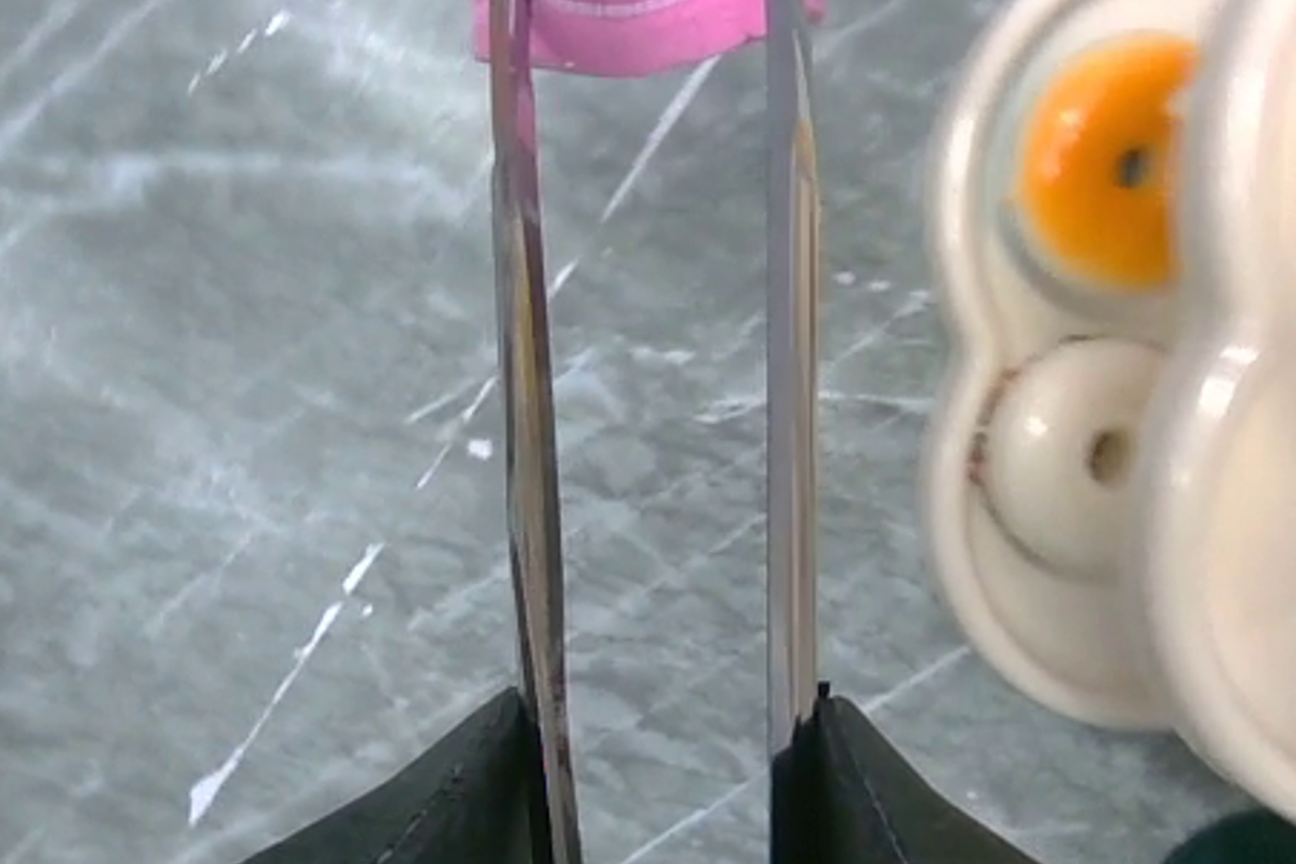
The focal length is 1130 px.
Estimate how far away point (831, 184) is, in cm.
33.4
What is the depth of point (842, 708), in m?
0.13
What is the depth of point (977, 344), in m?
0.34
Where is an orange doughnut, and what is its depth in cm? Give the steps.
Location: (1097, 184)
Opposite edges: (1087, 278), (1112, 42)
Size in the image = √((1112 - 1087)² + (278 - 42)²) = 237 px
Actual size ≈ 6.2 cm
Distance = focal length · actual size / size in the image = 1130 · 6.2 / 237 = 29.6 cm
